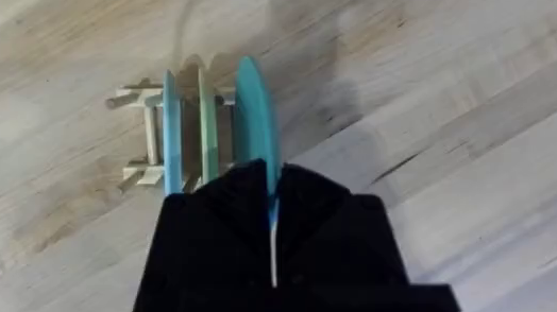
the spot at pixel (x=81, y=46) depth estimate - 326 millimetres
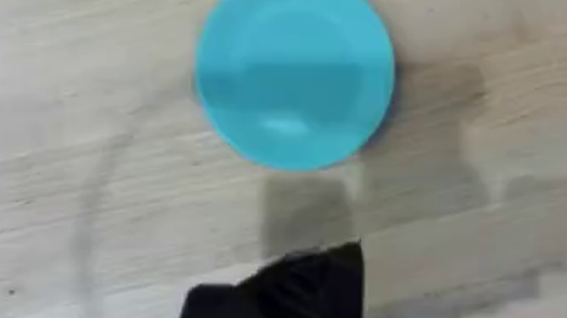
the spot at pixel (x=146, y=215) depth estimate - 390 millimetres
